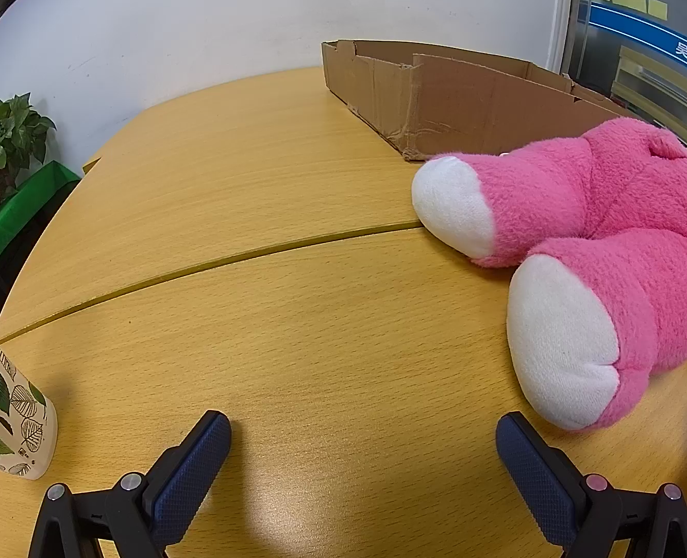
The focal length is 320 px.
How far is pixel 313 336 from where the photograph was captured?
135 mm

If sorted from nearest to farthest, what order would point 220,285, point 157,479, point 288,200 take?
point 157,479 → point 220,285 → point 288,200

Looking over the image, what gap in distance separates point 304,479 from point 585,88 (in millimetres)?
678

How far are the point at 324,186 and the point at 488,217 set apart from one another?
0.124 meters

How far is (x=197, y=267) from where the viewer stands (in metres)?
0.171

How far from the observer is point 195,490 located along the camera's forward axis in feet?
0.232

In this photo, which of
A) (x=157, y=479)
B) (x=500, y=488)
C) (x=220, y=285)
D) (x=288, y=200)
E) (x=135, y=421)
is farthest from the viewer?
(x=288, y=200)

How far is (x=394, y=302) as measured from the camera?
146 mm

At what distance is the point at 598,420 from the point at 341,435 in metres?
0.094

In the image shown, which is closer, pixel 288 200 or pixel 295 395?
pixel 295 395

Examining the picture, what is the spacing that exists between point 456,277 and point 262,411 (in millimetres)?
112

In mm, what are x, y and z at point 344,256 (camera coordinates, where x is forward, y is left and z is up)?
(168, 0, 12)

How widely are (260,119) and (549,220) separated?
0.352m

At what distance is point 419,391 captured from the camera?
0.115 metres

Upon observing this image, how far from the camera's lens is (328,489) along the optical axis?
91 mm

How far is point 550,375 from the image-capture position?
0.085m

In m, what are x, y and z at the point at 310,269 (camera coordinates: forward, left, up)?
(0.163, 0.017, 0.005)

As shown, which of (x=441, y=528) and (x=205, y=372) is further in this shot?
(x=205, y=372)

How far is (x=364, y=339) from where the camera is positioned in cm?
13.3

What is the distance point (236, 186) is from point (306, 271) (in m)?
0.118

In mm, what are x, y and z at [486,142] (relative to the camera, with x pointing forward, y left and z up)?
(222, -113, 114)

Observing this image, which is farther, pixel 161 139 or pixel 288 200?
pixel 161 139

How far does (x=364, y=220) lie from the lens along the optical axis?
190 millimetres
